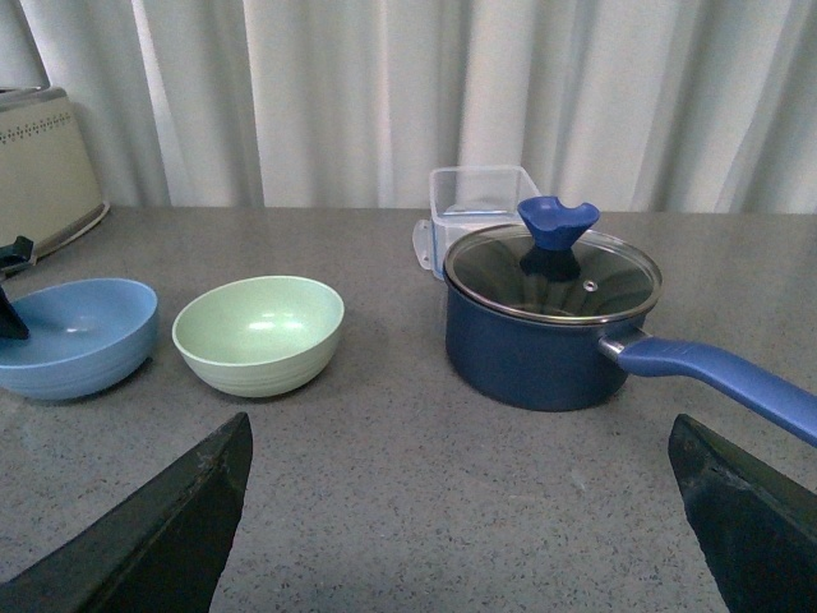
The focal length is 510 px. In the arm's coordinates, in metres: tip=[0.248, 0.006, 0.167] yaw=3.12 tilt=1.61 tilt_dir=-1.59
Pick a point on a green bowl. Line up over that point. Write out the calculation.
Green bowl: pixel (258, 335)
Going straight down, the gripper lands: below the picture
Gap right in the picture ≈ -0.152 m
Gap up in the picture ≈ 0.320 m
Picture right, in the arm's axes = (cos(yaw), sin(yaw)) = (cos(3.12), sin(3.12)) = (-1.000, 0.022)
Picture up, in the arm's axes = (-sin(yaw), cos(yaw)) = (-0.022, -1.000)
Move = gap right × picture right + gap up × picture up = -0.152 × (-1.000, 0.022) + 0.320 × (-0.022, -1.000) = (0.145, -0.323) m
Target = tip + move = (0.248, 0.006) + (0.145, -0.323) = (0.393, -0.317) m
Length of the move = √(0.145² + (-0.323)²) = 0.354 m
Lined up before moving (within 0.02 m)? 0.354 ≥ 0.02, so no
